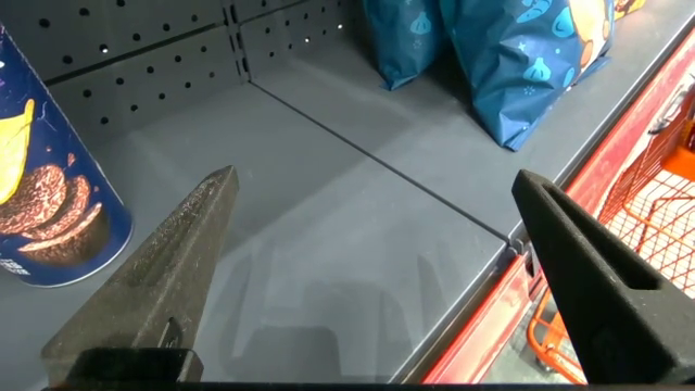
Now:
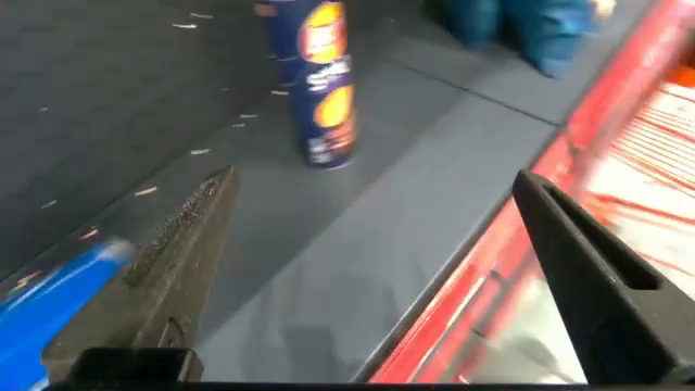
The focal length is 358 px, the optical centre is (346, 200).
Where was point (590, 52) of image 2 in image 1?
[574, 116]
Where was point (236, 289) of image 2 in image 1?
out of view
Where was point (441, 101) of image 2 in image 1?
[312, 166]
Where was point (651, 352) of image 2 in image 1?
on the gripper
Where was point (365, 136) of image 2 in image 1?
[158, 213]
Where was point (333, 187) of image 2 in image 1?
[44, 313]
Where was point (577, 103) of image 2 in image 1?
hidden
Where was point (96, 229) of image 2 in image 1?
out of view
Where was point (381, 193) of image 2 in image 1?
hidden
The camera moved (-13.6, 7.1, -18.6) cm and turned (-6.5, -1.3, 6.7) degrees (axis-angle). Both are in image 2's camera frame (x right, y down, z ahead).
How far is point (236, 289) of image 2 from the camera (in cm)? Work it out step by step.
Match in image 1: out of view, so can't triangulate
Depth by eye ≈ 33.2 cm
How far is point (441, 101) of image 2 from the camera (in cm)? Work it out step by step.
Match in image 1: (312, 166)
Lens distortion: small
With the camera's turn undone = (312, 166) rotated by (6.5, 1.3, -6.7) degrees = (313, 128)
Disparity in x = 313 − 441 = -128 px
Pixels from centre = 313 − 346 = -33 px
Depth = (focal length × move right − pixels from centre × move ahead) / disparity = (358 × (-13.6) − (-33) × (-18.6)) / (-128) = (-4868.8 − 613.8) / (-128) = -5482.6 / (-128) = 42.8 cm
